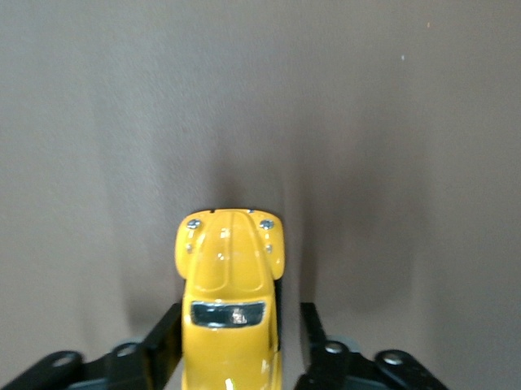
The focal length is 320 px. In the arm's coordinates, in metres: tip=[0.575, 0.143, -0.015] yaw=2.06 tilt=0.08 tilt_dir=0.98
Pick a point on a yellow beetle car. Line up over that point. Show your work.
Yellow beetle car: pixel (230, 284)
Where the gripper would land: (243, 317)
Error right in the picture ≈ -0.002 m
Error up in the picture ≈ 0.036 m
Picture right, in the arm's axes = (cos(yaw), sin(yaw)) = (cos(2.06), sin(2.06)) = (-0.470, 0.883)
Picture up, in the arm's axes = (-sin(yaw), cos(yaw)) = (-0.883, -0.470)
Move = error right · picture right + error up · picture up = -0.002 · (-0.470, 0.883) + 0.036 · (-0.883, -0.470) = (-0.031, -0.019) m
New position = tip + move = (0.575, 0.143) + (-0.031, -0.019) = (0.544, 0.124) m
Length of the move = √((-0.031)² + (-0.019)²) = 0.036 m
Lined up to begin with (within 0.02 m)? 0.036 ≥ 0.02, so no
